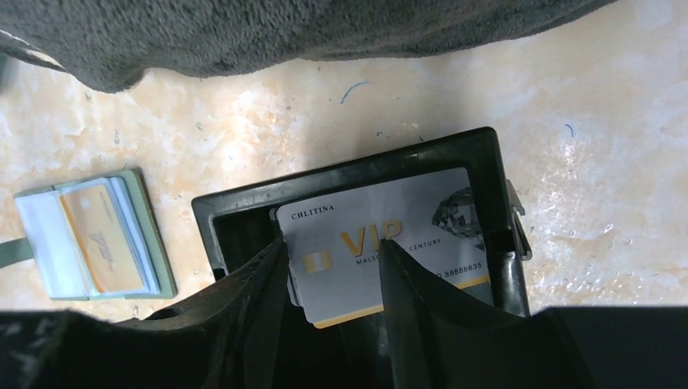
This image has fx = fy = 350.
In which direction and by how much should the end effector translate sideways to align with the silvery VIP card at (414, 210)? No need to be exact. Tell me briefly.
Should be 3 cm right.
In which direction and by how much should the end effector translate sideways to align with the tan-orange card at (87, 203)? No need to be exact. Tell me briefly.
Should be 19 cm left.
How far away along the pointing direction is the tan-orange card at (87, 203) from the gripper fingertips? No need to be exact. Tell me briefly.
Still 9 cm.
